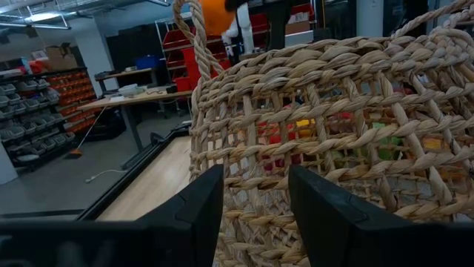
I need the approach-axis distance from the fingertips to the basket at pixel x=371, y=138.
approximately 21 millimetres
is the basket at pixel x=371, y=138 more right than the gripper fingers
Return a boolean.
true
